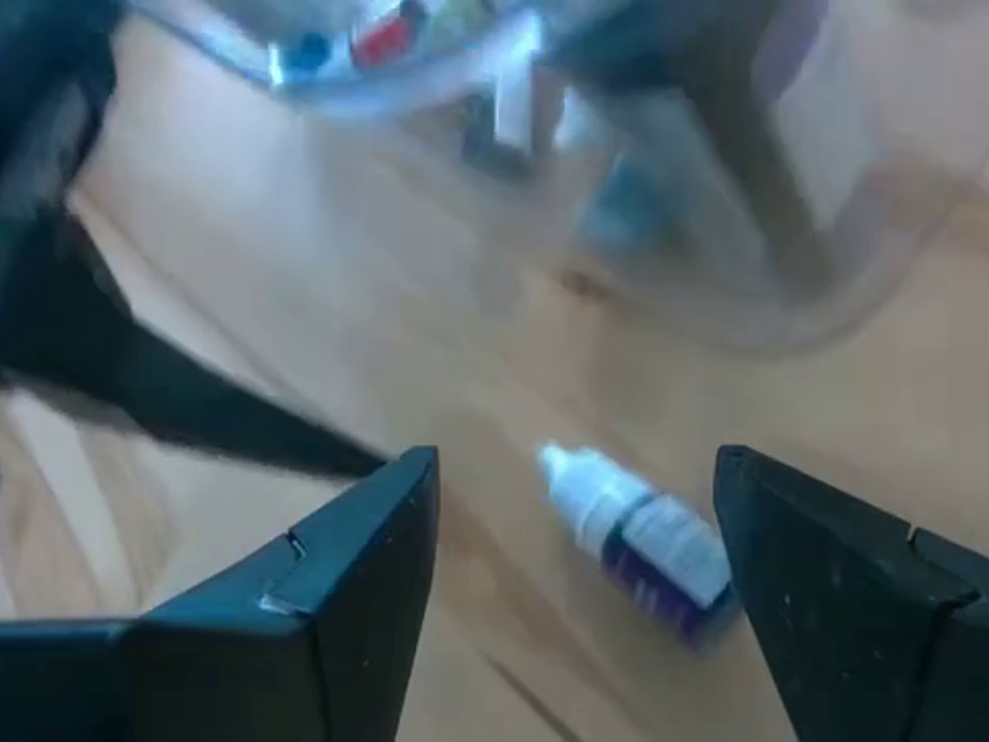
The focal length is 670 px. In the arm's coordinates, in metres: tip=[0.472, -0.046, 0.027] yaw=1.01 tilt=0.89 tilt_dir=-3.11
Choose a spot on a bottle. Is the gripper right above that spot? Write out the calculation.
Bottle: at (648, 538)
Going straight down, the gripper lands at: (647, 499)
Offset right in the picture ≈ 0.000 m
Offset up in the picture ≈ -0.008 m
Picture right, in the arm's axes = (cos(yaw), sin(yaw)) = (cos(1.01), sin(1.01)) = (0.532, 0.847)
Picture up, in the arm's axes = (-sin(yaw), cos(yaw)) = (-0.847, 0.532)
Move = offset right × picture right + offset up × picture up = 0.000 × (0.532, 0.847) + (-0.008) × (-0.847, 0.532) = (0.007, -0.004) m
New position = tip + move = (0.472, -0.046) + (0.007, -0.004) = (0.479, -0.050) m
Distance to move = √(0.007² + (-0.004)²) = 0.008 m
Lined up (within 0.02 m)? 0.008 < 0.02, so yes
